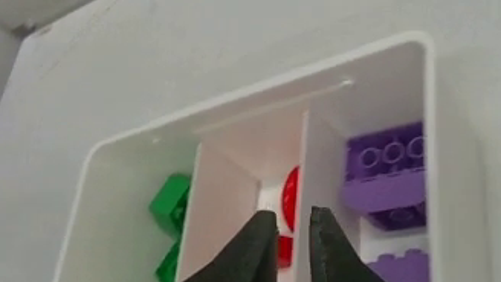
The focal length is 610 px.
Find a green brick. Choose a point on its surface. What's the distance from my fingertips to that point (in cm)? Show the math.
Where the fingertips would meet: at (293, 222), depth ≈ 14.9 cm
Green brick: at (167, 208), depth ≈ 42.3 cm
Forward = object depth - fingertip depth = 42.3 - 14.9 = 27.4 cm
Right of the fingertips ≈ -9.8 cm
Down from the fingertips ≈ 2.5 cm
Total distance = √(forward² + right² + down²) = √(27.4² + (-9.8)² + 2.5²) = 29.2 cm
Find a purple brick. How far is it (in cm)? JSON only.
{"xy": [384, 186], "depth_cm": 33.5}
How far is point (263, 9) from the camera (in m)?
0.536
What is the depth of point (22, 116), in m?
0.733
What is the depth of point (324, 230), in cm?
12.6
